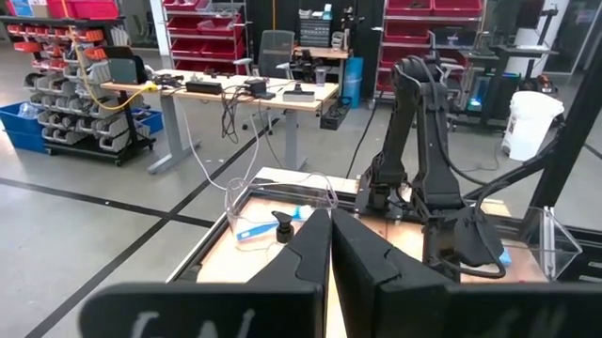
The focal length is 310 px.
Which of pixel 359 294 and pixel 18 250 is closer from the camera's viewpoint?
pixel 359 294

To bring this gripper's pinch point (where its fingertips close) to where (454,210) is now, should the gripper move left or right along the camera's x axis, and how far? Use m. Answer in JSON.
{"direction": "right", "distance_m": 0.229}

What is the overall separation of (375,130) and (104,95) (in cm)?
282.0

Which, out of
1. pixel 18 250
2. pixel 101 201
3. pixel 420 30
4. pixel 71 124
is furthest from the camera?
pixel 420 30

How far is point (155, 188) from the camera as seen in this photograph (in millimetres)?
2501

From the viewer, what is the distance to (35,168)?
8.924 ft

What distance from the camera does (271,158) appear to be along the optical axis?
3032 mm

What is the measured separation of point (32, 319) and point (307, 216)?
1583 mm

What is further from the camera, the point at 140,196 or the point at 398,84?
the point at 140,196

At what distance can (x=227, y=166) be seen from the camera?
286.3 cm

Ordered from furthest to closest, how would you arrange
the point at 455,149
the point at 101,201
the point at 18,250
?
the point at 455,149
the point at 101,201
the point at 18,250

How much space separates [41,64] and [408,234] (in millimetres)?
3326

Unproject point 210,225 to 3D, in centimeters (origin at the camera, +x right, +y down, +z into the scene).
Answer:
(-64.5, 37.6, 210.6)

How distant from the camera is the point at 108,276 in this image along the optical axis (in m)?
1.691

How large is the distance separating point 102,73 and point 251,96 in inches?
51.70

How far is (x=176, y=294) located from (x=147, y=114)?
3.814 metres

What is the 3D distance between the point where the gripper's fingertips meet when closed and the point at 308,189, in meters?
0.799

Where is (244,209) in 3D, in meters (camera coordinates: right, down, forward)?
(-0.164, 0.106, 0.844)

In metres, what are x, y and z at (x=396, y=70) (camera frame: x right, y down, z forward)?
(0.179, -0.194, 0.584)

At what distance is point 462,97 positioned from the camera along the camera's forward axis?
3772mm

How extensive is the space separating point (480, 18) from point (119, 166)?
4.348m

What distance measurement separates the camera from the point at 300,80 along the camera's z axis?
8.462 ft

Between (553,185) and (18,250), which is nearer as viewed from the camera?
(553,185)

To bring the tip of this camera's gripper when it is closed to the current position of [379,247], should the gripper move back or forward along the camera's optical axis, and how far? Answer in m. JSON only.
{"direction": "back", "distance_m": 0.035}

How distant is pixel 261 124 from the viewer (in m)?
3.722

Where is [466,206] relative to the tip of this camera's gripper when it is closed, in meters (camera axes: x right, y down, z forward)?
(0.253, 0.037, 0.381)

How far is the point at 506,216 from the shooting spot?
0.796 m
